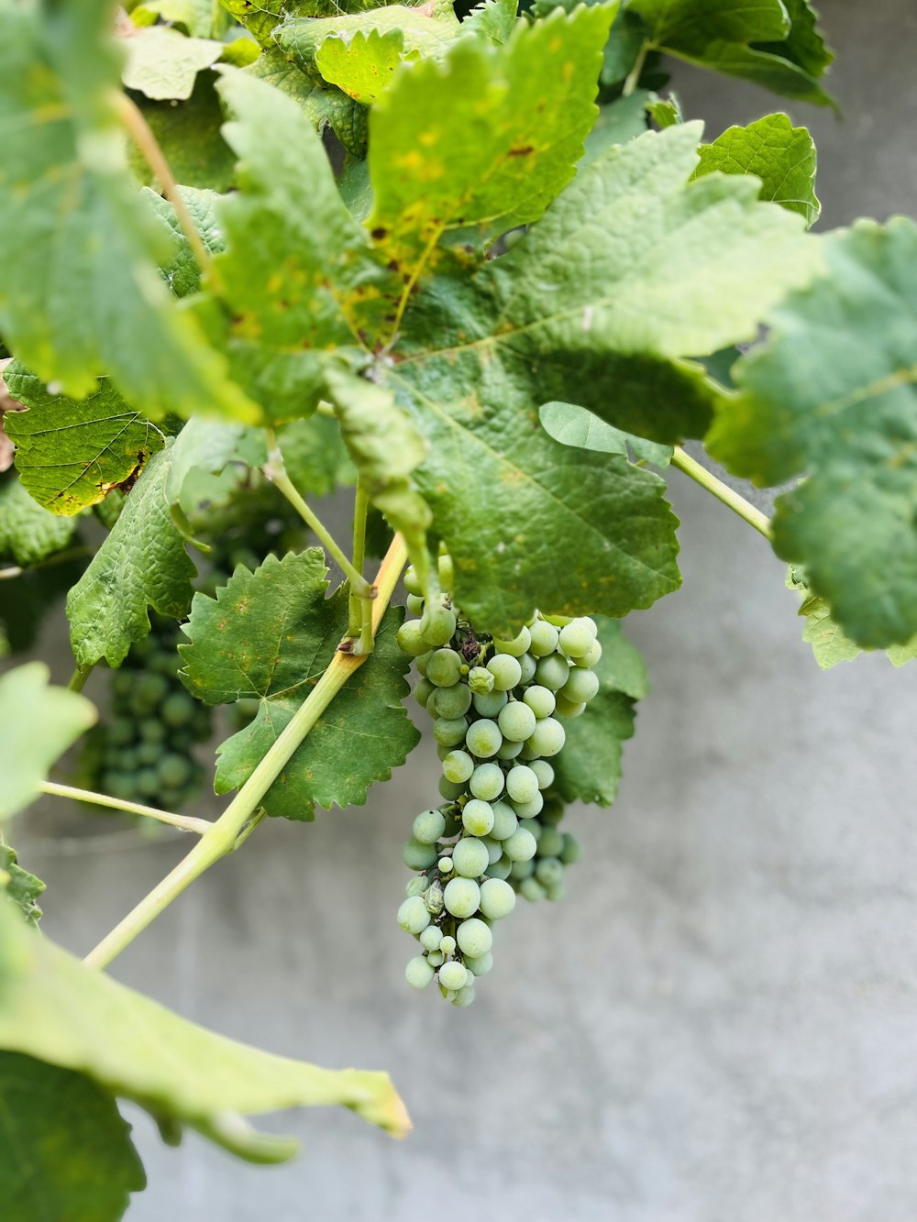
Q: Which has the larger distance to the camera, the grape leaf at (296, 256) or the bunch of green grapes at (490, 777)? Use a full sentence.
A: Comparing how far the grape leaf at (296, 256) and the bunch of green grapes at (490, 777) are from the camera, the farther is the bunch of green grapes.
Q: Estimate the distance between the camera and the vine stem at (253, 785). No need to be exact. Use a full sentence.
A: The distance between the lens and the vine stem at (253, 785) is 48 centimeters.
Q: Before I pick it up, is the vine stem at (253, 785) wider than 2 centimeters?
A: no
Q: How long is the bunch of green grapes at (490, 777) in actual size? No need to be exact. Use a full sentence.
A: In real life, the bunch of green grapes at (490, 777) is about 17 centimeters long.
